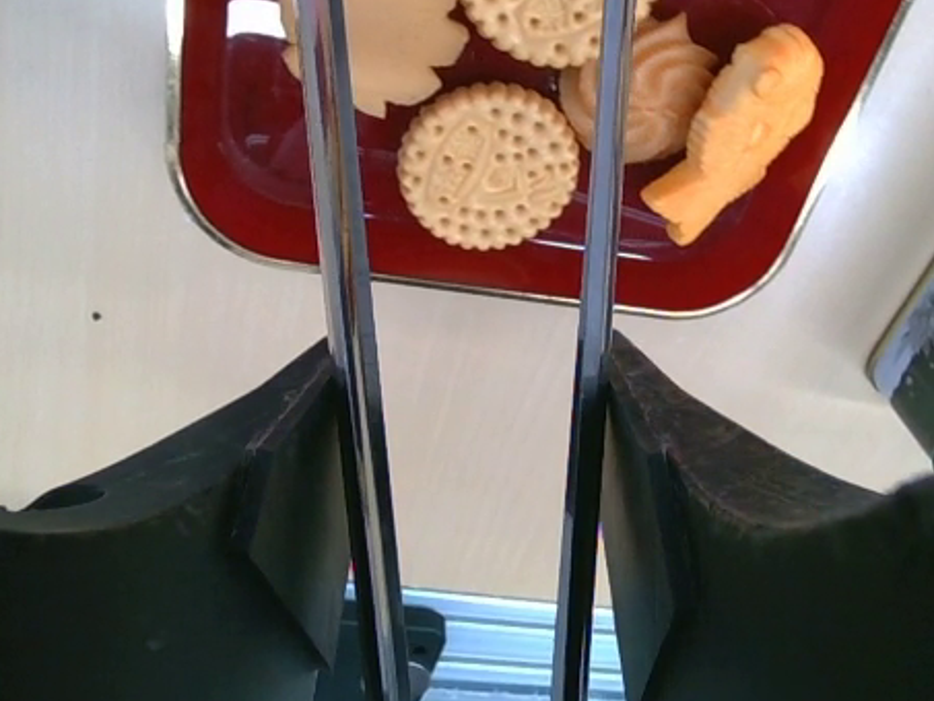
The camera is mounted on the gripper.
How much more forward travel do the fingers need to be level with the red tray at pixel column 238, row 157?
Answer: 2.8 inches
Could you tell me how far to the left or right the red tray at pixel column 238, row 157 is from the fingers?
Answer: Left by 2.6 inches
